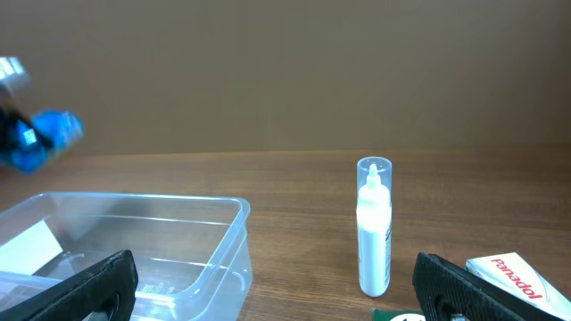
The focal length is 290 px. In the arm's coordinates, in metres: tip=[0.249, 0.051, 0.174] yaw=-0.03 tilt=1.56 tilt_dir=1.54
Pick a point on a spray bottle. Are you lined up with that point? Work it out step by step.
Spray bottle: at (373, 166)
Going straight down, the gripper lands: below the image
Error right in the image ~ 0.071 m
Error up in the image ~ 0.152 m
Image right, in the arm's axes = (cos(yaw), sin(yaw)) = (cos(-0.03), sin(-0.03)) = (1.000, -0.030)
Image up, in the arm's axes = (-sin(yaw), cos(yaw)) = (0.030, 1.000)
Move = error right * image right + error up * image up = 0.071 * (1.000, -0.030) + 0.152 * (0.030, 1.000) = (0.076, 0.150) m
New position = tip + move = (0.249, 0.051) + (0.076, 0.150) = (0.325, 0.201) m
Distance to move = sqrt(0.076**2 + 0.150**2) = 0.168 m
Lined up (within 0.02 m)? 0.168 >= 0.02, so no
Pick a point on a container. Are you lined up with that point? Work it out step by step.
Container: at (183, 233)
Going straight down, the gripper lands: below the image
Error right in the image ~ -0.138 m
Error up in the image ~ 0.202 m
Image right, in the arm's axes = (cos(yaw), sin(yaw)) = (cos(-0.03), sin(-0.03)) = (1.000, -0.030)
Image up, in the arm's axes = (-sin(yaw), cos(yaw)) = (0.030, 1.000)
Move = error right * image right + error up * image up = -0.138 * (1.000, -0.030) + 0.202 * (0.030, 1.000) = (-0.132, 0.206) m
New position = tip + move = (0.249, 0.051) + (-0.132, 0.206) = (0.117, 0.257) m
Distance to move = sqrt((-0.132)**2 + 0.206**2) = 0.245 m
Lined up (within 0.02 m)? 0.245 >= 0.02, so no
